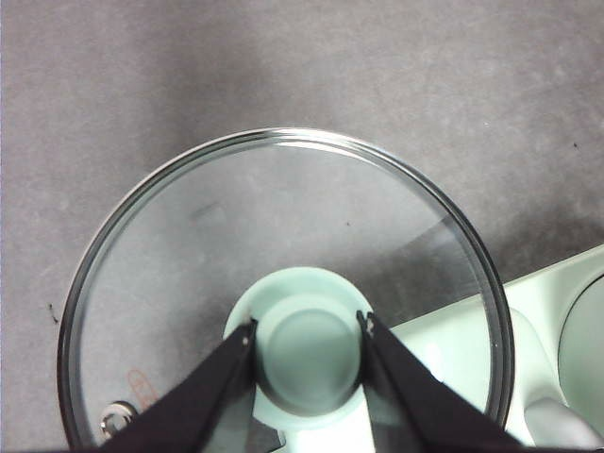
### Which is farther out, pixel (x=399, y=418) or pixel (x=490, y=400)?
pixel (x=490, y=400)

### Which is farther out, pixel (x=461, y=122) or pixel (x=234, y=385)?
pixel (x=461, y=122)

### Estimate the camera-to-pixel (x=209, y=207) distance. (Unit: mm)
347 millimeters

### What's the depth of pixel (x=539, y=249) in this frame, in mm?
366 millimeters

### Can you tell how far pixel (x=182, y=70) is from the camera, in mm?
367 millimeters

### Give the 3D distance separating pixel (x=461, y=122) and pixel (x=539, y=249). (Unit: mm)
129 millimeters

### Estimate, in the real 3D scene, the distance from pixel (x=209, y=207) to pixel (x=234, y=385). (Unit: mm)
268 millimeters

